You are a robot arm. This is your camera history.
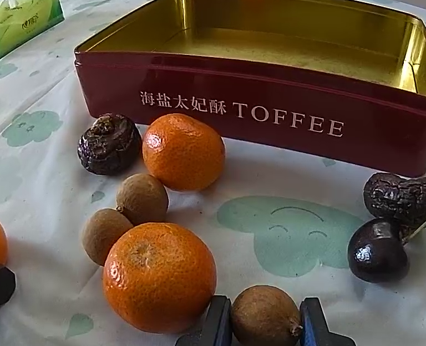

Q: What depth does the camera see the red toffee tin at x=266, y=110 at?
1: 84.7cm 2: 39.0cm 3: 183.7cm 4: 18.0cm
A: 4
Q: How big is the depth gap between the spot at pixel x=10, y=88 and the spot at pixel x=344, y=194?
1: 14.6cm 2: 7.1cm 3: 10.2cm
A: 1
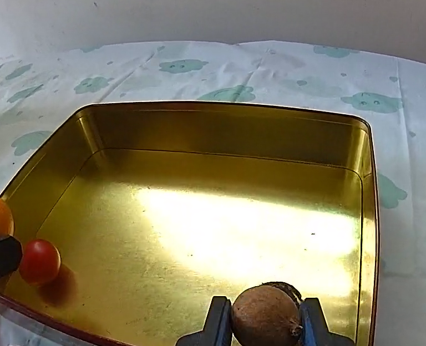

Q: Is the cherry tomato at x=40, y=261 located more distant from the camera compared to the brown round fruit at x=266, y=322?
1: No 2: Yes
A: 2
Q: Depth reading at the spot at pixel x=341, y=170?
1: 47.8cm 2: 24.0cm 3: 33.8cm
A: 2
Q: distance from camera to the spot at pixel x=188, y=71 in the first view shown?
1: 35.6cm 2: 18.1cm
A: 2
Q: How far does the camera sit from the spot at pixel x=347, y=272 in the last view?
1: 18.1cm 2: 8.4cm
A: 1
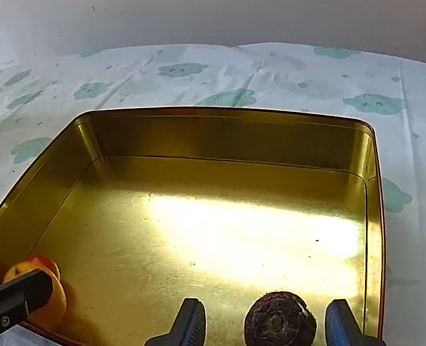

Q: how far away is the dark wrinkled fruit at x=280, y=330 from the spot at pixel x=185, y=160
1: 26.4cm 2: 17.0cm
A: 2
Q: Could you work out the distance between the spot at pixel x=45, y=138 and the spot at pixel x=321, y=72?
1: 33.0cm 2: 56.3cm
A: 1
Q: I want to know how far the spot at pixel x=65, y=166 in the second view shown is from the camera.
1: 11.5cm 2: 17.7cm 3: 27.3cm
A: 3
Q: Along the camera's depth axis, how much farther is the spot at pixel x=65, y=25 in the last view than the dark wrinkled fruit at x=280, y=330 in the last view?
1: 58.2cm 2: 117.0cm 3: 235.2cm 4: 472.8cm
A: 1
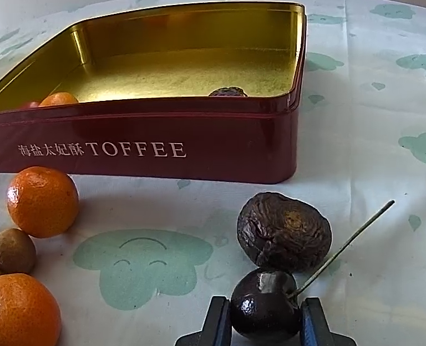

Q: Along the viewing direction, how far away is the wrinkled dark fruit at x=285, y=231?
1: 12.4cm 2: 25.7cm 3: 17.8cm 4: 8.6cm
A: 1
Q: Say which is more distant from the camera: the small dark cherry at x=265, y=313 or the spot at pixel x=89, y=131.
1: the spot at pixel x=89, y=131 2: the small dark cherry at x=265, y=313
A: 1
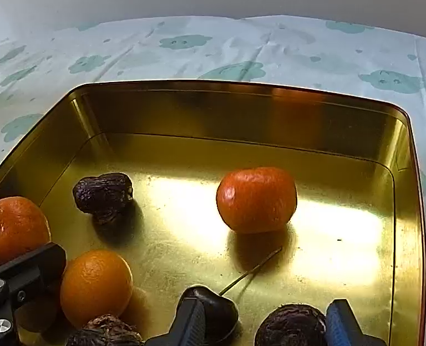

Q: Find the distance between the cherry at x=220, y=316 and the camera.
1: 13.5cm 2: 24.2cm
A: 1
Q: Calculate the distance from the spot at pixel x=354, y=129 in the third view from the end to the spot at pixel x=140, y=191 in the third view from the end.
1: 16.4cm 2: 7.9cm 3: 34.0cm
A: 1
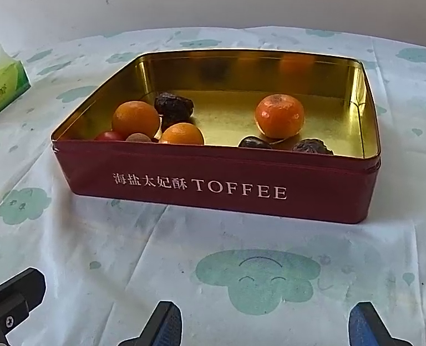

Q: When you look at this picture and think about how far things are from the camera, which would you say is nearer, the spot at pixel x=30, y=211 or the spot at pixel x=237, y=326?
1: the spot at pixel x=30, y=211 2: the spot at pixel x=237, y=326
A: 2
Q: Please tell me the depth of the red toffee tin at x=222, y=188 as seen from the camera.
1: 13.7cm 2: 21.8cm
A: 2
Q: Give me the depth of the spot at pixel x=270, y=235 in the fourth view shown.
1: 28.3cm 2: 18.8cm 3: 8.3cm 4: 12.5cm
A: 4
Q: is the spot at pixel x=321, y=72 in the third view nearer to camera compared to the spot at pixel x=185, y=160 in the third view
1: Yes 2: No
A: 2
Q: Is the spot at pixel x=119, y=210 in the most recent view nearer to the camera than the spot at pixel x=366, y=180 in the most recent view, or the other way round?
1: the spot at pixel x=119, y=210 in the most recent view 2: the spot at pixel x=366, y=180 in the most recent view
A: 2
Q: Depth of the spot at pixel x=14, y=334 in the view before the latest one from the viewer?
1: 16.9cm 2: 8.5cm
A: 2
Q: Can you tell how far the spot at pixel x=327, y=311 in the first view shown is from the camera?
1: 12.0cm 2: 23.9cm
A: 1
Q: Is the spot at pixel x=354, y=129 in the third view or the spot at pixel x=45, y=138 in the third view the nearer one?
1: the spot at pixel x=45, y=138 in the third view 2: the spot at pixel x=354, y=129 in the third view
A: 2
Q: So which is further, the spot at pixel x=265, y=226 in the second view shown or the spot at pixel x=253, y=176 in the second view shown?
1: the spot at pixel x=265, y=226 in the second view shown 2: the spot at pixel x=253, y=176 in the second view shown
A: 2
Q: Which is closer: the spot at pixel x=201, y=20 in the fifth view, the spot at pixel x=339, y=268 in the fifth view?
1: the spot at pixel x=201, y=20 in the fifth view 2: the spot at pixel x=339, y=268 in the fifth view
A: 2
